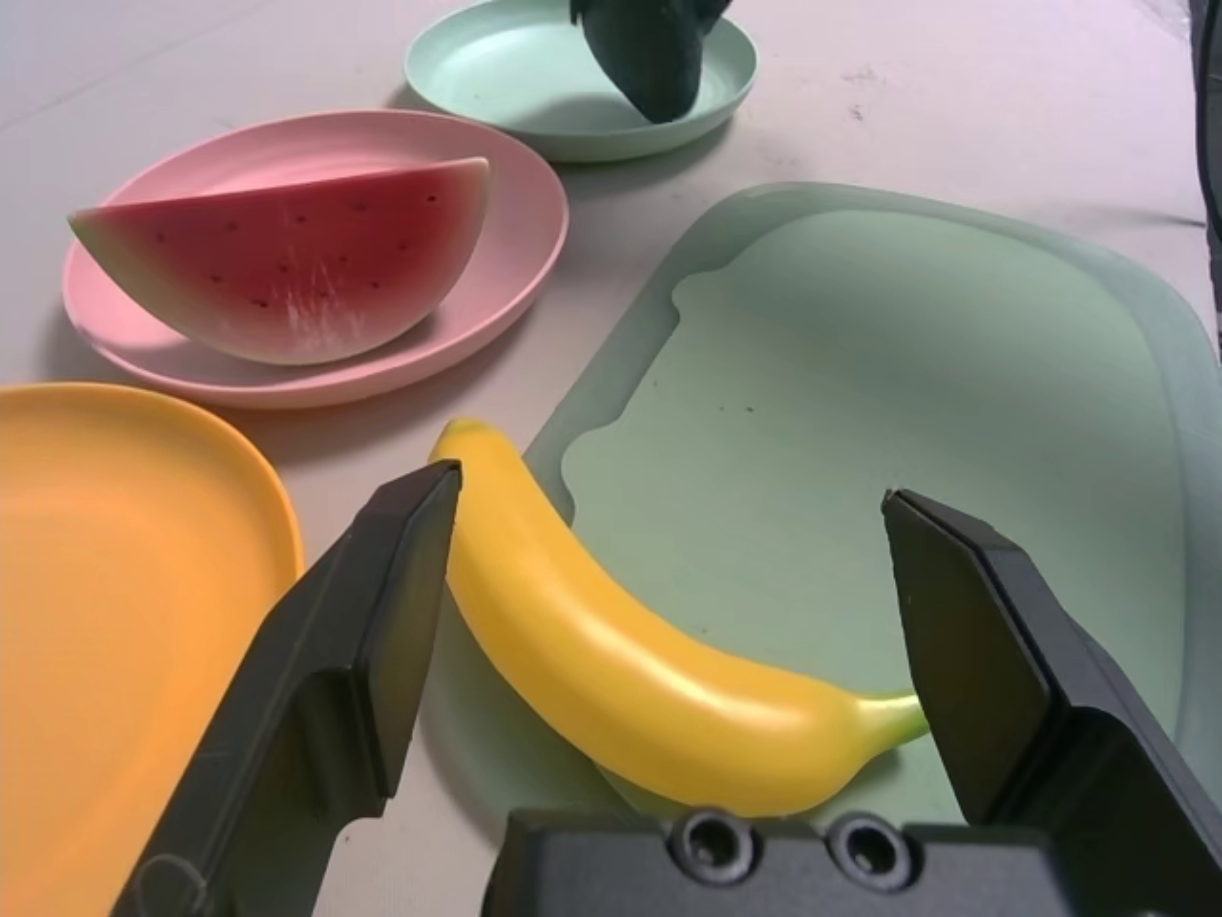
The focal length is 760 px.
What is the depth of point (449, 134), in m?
0.37
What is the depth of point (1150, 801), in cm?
7.1
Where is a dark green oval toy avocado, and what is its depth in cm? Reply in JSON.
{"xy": [646, 42], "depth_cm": 36.9}
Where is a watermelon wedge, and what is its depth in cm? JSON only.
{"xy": [294, 276], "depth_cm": 25.1}
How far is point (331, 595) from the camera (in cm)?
8.8
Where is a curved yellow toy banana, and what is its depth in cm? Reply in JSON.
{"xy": [707, 726], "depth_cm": 16.5}
